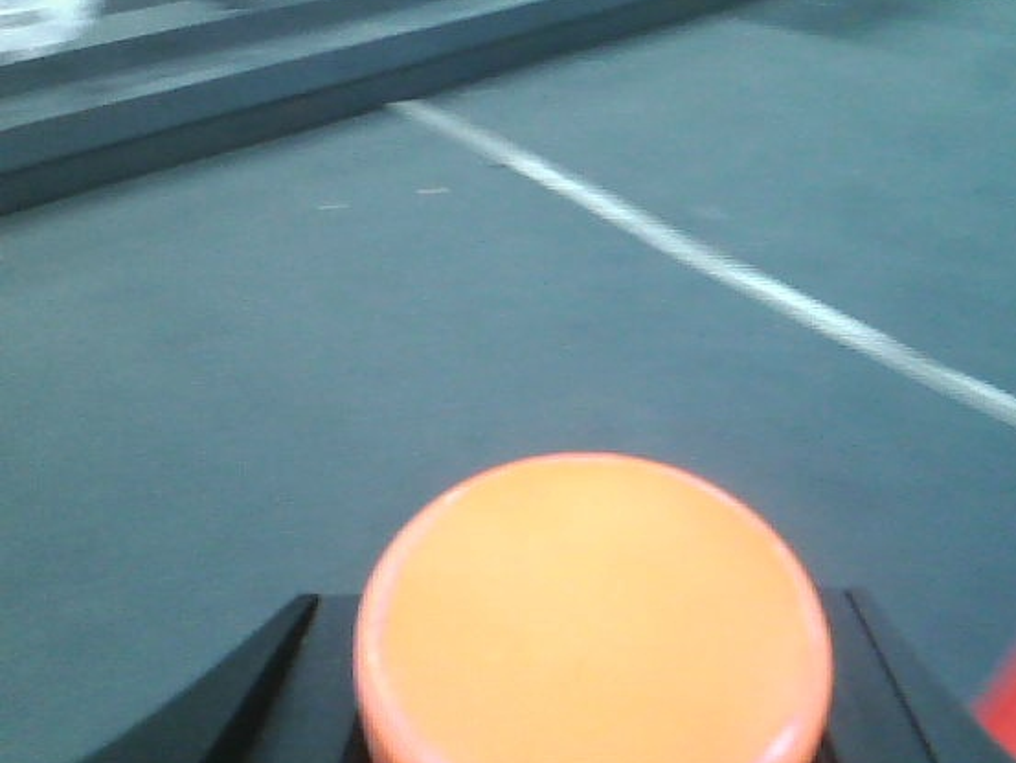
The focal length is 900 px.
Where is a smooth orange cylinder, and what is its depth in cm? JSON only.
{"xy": [594, 657], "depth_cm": 8.8}
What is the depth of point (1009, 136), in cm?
105.2
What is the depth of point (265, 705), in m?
0.097
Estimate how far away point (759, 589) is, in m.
0.094
